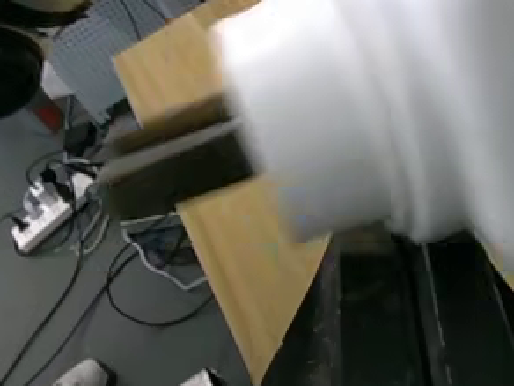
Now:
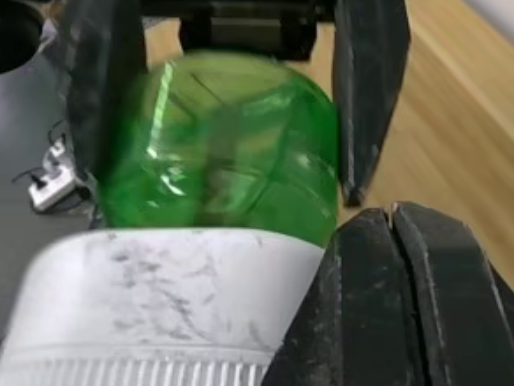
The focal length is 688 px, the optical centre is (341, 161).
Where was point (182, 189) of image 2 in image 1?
moved
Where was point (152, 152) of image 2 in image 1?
moved
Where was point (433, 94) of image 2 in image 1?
hidden
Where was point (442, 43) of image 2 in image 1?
hidden
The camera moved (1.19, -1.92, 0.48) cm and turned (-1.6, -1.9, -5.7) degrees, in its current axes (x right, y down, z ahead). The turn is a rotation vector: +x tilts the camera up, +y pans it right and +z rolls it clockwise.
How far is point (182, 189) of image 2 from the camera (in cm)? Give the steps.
In image 1: it moved, so can't triangulate
Depth by eye ≈ 12.1 cm
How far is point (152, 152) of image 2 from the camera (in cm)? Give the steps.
In image 1: it moved, so can't triangulate
Depth by eye ≈ 12.8 cm
